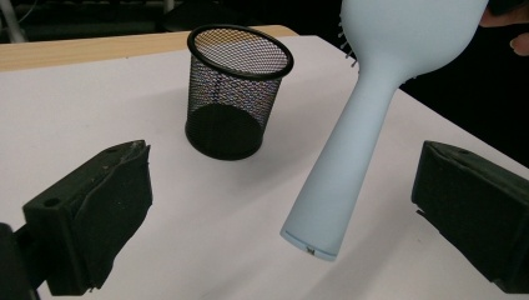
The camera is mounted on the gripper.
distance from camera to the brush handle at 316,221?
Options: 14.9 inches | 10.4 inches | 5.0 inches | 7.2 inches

5.0 inches

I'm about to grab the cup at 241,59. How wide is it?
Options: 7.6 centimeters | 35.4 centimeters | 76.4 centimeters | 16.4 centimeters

7.6 centimeters

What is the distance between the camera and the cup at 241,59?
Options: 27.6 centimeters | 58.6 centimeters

27.6 centimeters

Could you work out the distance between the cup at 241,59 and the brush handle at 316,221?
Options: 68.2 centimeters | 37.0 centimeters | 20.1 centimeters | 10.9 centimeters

20.1 centimeters

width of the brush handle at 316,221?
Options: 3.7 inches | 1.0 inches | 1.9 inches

1.0 inches

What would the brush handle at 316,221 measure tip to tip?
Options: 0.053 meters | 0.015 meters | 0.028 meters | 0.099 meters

0.099 meters

